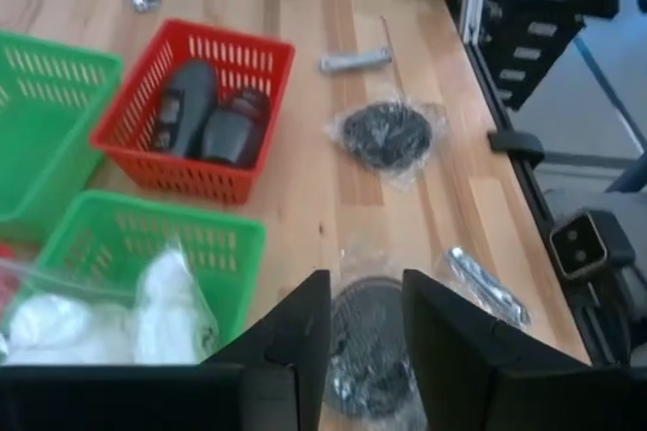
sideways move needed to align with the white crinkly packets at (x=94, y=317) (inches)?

left: 5.5 inches

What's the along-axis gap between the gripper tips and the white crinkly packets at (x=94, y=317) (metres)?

0.078 metres

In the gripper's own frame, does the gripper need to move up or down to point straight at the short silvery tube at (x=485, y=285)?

down

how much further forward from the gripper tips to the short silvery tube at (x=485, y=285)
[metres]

0.169 metres

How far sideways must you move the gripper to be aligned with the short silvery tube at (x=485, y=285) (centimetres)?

right: 10.5 centimetres

